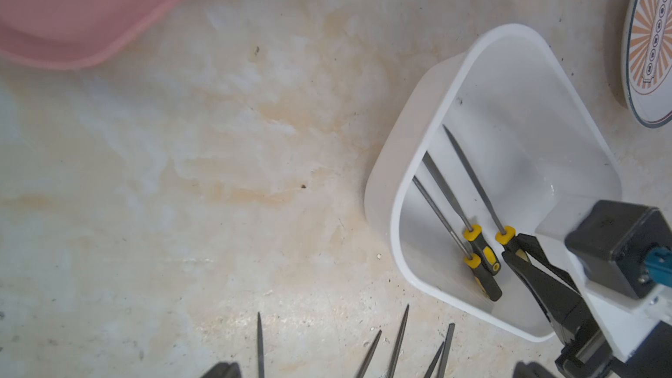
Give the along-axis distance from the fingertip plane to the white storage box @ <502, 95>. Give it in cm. 18.0 cm.
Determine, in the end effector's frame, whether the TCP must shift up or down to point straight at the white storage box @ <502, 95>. Up.
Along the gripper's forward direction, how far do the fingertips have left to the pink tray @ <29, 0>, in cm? 8.4 cm.
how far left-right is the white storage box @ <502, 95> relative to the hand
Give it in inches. 4.3 in to the right.
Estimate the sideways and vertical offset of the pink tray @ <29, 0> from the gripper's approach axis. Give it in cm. 14.2 cm to the left, 10.3 cm up.
